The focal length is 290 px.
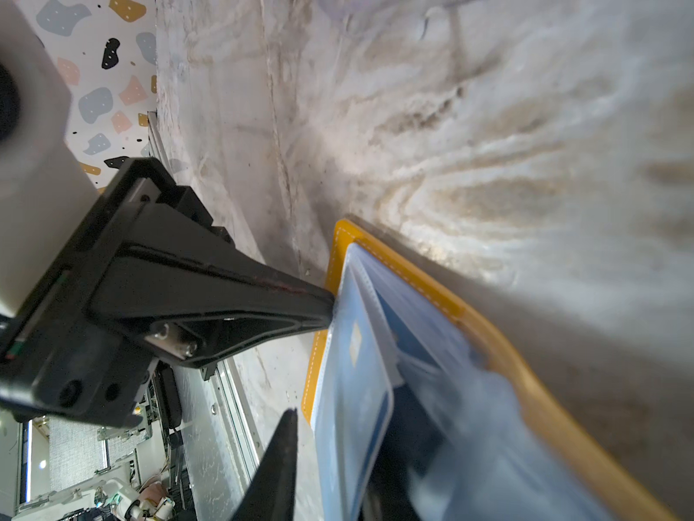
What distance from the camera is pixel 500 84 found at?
0.223 feet

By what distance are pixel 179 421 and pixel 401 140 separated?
671 millimetres

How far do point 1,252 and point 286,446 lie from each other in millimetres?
102

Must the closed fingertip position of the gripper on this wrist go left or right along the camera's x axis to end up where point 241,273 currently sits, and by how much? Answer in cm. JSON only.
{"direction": "left", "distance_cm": 3.0}

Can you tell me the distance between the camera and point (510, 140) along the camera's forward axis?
68 mm

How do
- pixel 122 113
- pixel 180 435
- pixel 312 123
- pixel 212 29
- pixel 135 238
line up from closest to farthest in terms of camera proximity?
pixel 135 238 < pixel 312 123 < pixel 212 29 < pixel 122 113 < pixel 180 435

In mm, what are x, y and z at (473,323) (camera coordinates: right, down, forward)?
(30, 14, 74)

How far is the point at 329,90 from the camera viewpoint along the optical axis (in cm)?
11.1

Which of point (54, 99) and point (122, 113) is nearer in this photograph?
point (54, 99)

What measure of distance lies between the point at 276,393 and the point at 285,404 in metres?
0.013

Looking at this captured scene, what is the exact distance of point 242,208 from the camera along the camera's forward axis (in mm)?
194

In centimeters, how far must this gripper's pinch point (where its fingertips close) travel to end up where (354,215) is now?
6.8

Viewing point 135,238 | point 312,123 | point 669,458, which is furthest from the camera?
point 312,123

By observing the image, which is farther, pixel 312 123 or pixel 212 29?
pixel 212 29

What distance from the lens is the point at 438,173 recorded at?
82mm

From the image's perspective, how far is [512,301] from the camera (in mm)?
72

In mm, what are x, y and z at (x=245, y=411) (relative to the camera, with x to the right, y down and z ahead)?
(-88, 122, 246)

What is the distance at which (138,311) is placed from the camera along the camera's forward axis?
3.55 inches

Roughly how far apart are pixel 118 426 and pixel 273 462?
90 mm

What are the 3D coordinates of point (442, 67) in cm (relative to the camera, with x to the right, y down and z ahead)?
(2.4, -4.7, 7.7)

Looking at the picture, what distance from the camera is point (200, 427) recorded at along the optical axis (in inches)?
16.02

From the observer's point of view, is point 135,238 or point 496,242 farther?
point 135,238

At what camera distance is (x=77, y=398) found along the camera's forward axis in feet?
0.287

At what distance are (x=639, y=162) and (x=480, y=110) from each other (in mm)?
31

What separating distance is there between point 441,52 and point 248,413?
0.260 m

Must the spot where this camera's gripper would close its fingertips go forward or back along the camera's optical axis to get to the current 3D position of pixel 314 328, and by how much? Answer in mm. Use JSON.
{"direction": "forward", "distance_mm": 24}

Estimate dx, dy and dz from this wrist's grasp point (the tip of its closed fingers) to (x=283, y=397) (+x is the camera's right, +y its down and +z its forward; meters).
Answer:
(-0.031, 0.030, 0.085)
